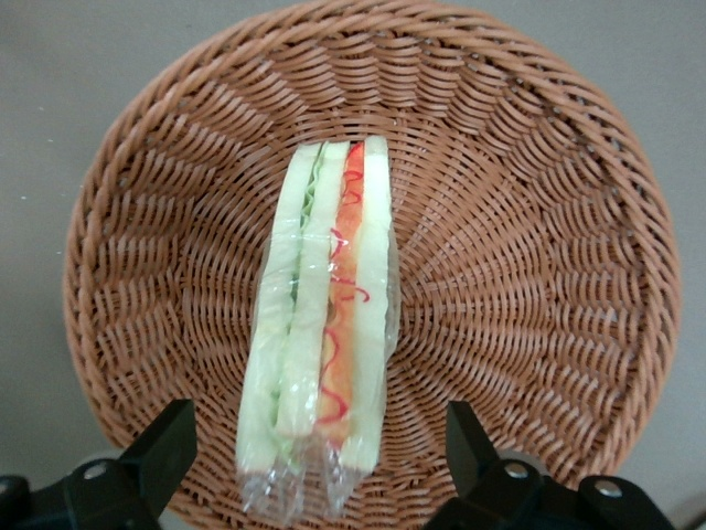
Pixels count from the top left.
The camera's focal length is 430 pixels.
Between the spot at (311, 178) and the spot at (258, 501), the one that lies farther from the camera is the spot at (311, 178).
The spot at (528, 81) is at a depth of 176 millimeters.
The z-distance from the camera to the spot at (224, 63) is 180 millimeters.
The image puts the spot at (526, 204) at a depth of 230 millimeters.
